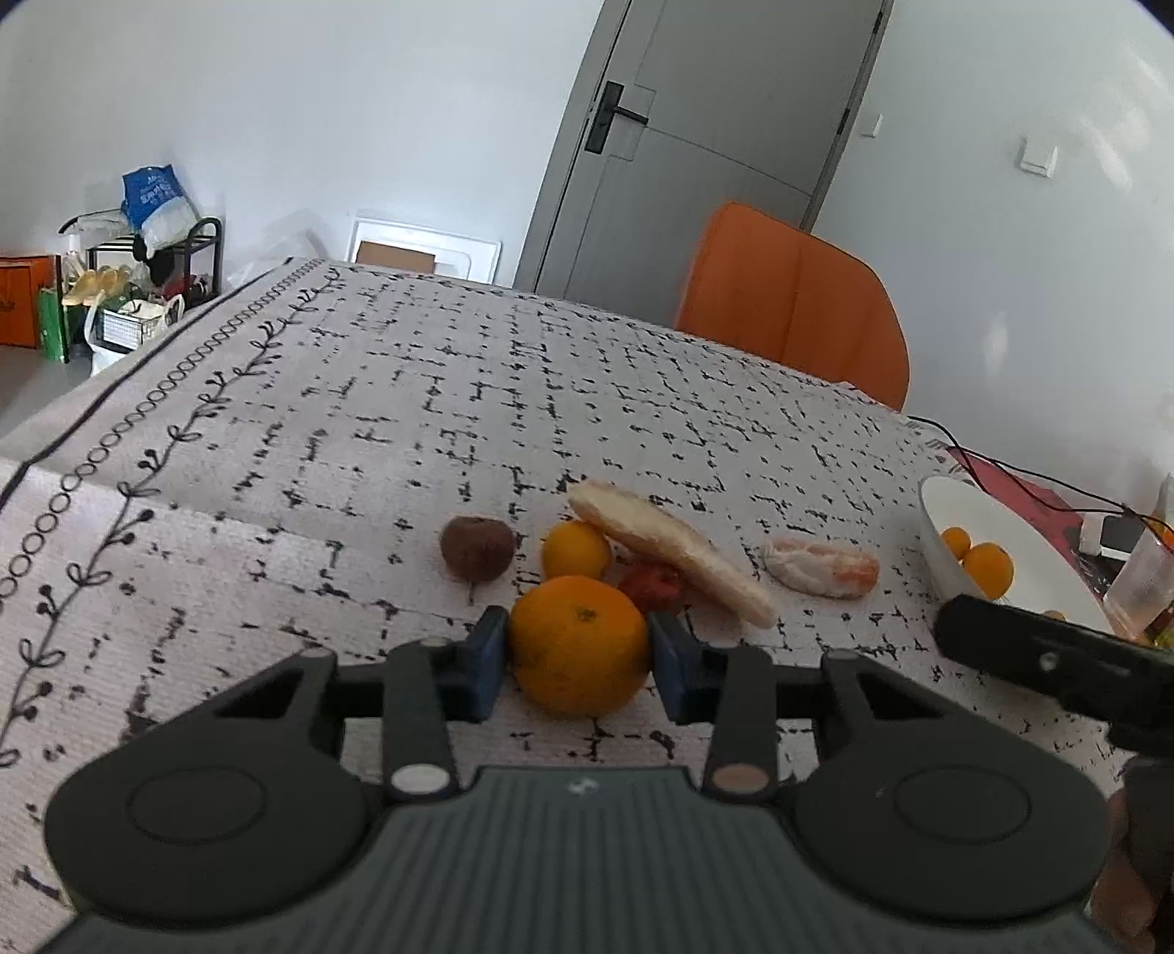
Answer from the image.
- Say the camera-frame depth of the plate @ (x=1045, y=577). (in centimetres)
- 30.2 cm
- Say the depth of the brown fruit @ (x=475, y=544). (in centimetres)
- 17.9 cm
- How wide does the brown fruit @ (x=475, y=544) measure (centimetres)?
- 2.5 cm
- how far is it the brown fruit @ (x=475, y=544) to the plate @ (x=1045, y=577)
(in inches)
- 16.2 in
